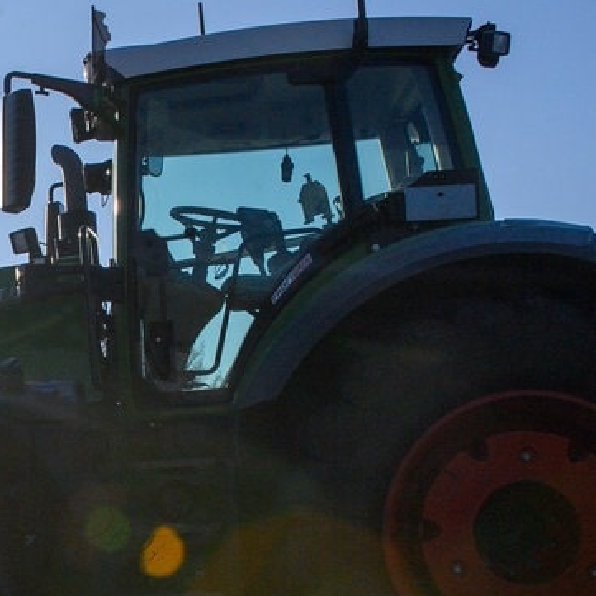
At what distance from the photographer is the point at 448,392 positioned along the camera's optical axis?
12.5 ft

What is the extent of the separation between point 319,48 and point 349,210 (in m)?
0.62

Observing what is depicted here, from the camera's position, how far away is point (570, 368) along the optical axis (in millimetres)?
3803

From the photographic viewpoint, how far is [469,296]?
3986 millimetres

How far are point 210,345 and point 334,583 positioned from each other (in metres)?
1.27

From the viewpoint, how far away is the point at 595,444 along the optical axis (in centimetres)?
381

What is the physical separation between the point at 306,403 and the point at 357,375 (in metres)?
0.22

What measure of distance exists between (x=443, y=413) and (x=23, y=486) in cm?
179

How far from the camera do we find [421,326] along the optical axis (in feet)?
12.8

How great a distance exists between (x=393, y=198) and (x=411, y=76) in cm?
63

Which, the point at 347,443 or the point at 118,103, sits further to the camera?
the point at 118,103

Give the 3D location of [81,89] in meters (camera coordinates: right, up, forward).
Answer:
(-0.88, 0.85, 4.89)

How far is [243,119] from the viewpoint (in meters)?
4.76

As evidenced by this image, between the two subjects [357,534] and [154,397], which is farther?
[154,397]

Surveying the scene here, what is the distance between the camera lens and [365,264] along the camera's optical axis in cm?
398

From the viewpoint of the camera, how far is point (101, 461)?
4.51 metres

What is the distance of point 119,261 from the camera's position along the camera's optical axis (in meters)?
4.77

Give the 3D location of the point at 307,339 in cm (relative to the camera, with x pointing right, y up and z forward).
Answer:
(3, -13, 390)

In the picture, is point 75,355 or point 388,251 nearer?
point 388,251

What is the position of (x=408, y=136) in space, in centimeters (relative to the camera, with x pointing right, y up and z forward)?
(43, 63, 483)

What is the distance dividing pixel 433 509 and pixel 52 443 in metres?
1.60
